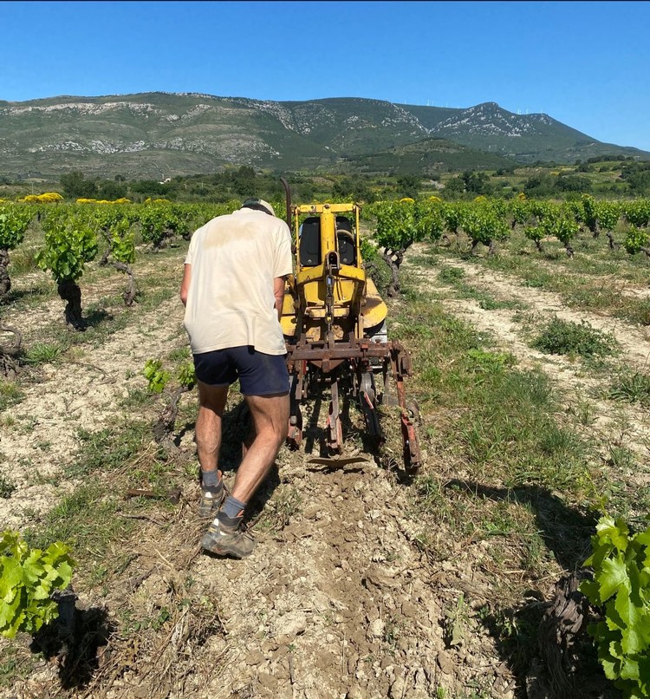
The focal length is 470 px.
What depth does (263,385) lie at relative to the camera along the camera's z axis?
3178 millimetres

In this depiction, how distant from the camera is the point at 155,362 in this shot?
5070 mm

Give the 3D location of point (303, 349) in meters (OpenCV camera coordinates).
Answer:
(-0.20, 0.00, 4.53)

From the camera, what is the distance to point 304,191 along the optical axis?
57125mm

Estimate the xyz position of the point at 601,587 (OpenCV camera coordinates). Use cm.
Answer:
(107, 92, 182)

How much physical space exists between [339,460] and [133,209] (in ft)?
97.5

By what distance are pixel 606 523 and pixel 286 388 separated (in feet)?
6.63

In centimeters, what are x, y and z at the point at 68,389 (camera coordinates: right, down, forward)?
(-345, 54, 634)

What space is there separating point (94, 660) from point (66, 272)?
7738 mm

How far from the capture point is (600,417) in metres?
5.30

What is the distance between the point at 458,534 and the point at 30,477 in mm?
3883

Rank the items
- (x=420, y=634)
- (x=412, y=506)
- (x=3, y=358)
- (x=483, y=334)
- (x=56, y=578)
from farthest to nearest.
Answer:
(x=483, y=334)
(x=3, y=358)
(x=412, y=506)
(x=420, y=634)
(x=56, y=578)

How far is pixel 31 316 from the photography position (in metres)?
9.86

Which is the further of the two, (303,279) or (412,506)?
(303,279)

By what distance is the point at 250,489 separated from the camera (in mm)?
3221

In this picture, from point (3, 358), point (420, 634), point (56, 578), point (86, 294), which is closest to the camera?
point (56, 578)

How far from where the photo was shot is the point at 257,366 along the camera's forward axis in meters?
3.15

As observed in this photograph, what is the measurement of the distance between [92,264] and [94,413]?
13251 millimetres

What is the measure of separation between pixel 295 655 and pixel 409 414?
302cm

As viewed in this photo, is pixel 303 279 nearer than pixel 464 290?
Yes

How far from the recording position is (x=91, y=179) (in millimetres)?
75312

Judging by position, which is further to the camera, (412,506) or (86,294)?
(86,294)

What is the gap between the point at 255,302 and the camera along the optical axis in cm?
313
